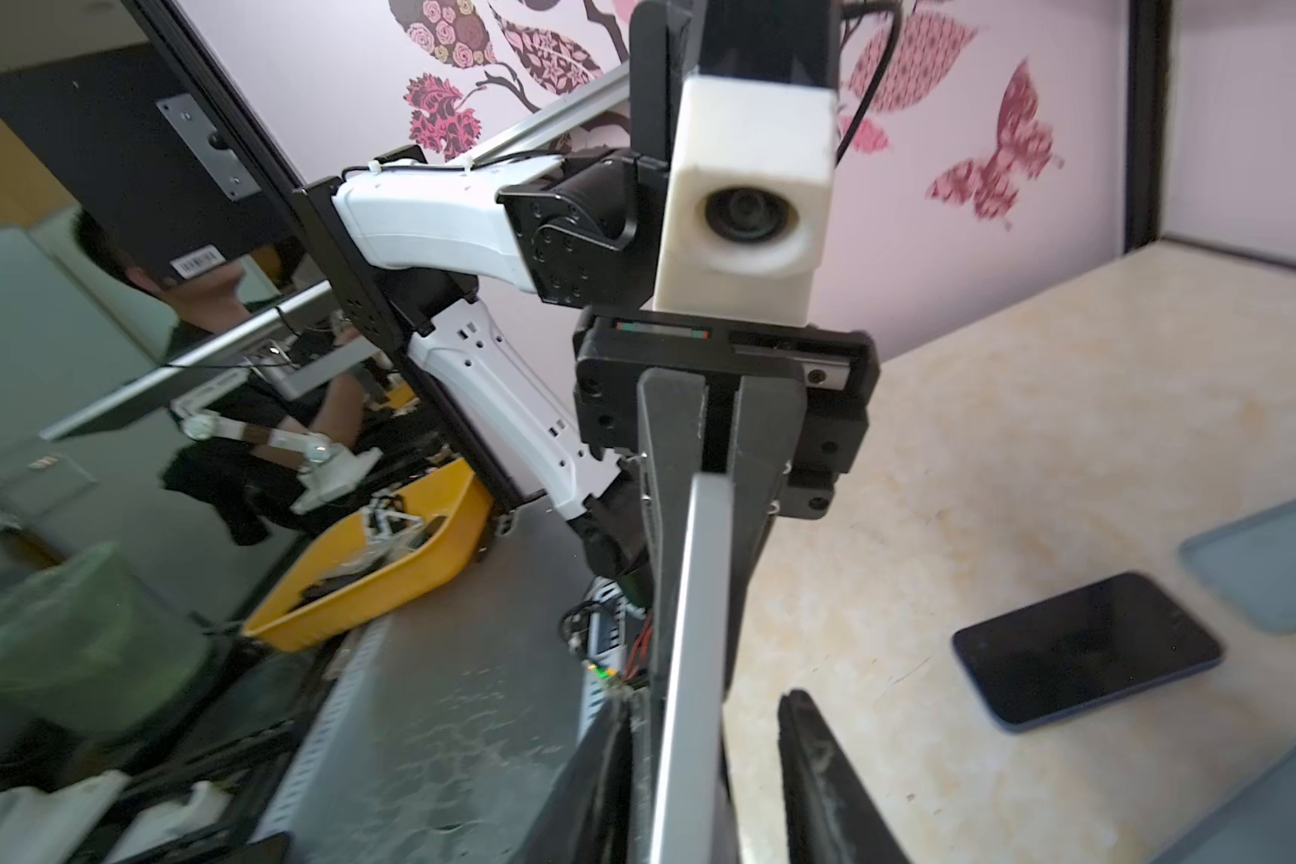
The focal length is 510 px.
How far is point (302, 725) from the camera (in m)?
0.605
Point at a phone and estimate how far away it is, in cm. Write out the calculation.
Position in the image: (1105, 640)
Opposite edges: (976, 686), (1187, 613)
Apparent span = √((1187 - 976)² + (686 - 613)²) = 223 px
Physical span ≈ 14.3 cm
Distance = focal length · physical span / apparent span = 510 · 14.3 / 223 = 32.7 cm
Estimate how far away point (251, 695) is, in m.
0.827
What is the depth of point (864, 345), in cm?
16.8
